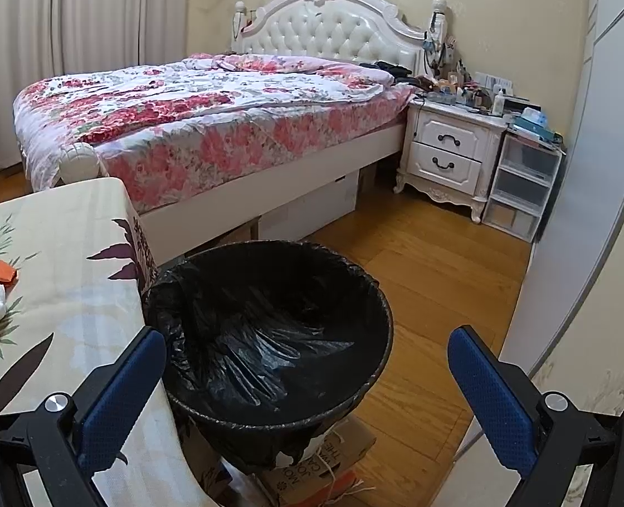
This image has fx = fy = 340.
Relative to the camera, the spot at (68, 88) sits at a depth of five feet.
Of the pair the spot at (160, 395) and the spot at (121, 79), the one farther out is the spot at (121, 79).
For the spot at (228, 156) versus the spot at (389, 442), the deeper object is the spot at (228, 156).
